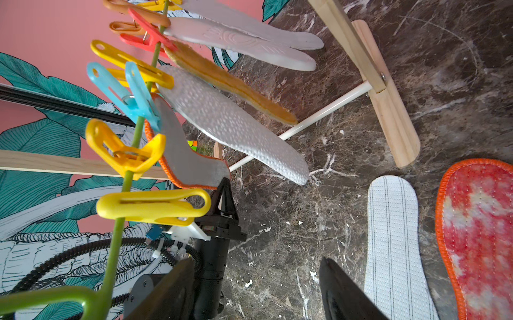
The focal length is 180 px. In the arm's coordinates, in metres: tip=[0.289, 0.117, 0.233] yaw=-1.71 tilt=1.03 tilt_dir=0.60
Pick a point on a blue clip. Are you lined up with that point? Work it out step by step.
Blue clip: pixel (134, 103)
Spot straight below the gripper: (379, 232)
Offset right in the picture ≈ -0.078 m
Offset up in the picture ≈ 0.101 m
Picture right, in the arm's axes = (cos(yaw), sin(yaw)) = (cos(-1.71), sin(-1.71)) = (-0.139, -0.990)
Picture up, in the arm's axes = (-sin(yaw), cos(yaw)) = (0.990, -0.139)
Move = offset right * picture right + offset up * picture up = -0.078 * (-0.139, -0.990) + 0.101 * (0.990, -0.139) = (0.111, 0.063) m
Target = tip + move = (0.289, 0.117) + (0.111, 0.063) = (0.400, 0.180) m
Length of the move = sqrt(0.111^2 + 0.063^2) = 0.128 m
Lined up (within 0.02 m)? 0.128 >= 0.02, so no
